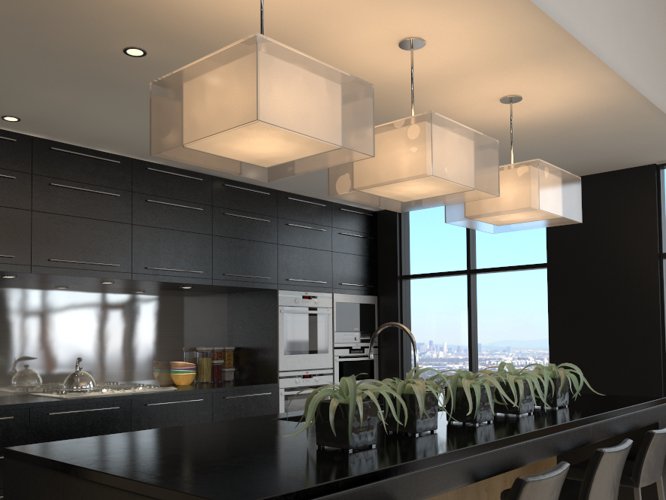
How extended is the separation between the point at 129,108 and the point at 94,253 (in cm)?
116

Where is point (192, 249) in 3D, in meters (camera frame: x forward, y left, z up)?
(5.15, 1.09, 0.00)

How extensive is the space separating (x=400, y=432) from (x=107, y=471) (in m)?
1.09

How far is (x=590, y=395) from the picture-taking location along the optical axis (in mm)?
3852

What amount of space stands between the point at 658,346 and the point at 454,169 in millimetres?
3211

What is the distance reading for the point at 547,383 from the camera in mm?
3083

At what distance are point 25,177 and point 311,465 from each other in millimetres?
3278

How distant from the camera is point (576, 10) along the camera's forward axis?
121 inches

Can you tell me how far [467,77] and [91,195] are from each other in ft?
8.62

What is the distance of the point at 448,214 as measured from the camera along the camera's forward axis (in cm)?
365

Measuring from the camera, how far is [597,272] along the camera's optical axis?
5.39 metres

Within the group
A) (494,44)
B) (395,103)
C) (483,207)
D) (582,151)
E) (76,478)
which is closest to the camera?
(76,478)

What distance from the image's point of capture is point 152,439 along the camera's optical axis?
228cm

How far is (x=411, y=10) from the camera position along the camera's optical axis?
278cm

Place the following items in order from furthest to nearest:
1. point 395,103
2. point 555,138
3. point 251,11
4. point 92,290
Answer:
point 92,290, point 555,138, point 395,103, point 251,11

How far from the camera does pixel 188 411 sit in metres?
4.96

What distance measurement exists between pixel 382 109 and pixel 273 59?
6.53ft

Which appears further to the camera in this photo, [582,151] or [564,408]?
[582,151]

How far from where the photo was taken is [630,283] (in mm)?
5207

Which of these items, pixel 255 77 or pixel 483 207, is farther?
pixel 483 207

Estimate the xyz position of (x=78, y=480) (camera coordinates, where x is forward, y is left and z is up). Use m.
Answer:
(1.79, 0.71, -0.64)

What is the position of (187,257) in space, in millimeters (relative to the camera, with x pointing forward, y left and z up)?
(5106, 1117, -60)
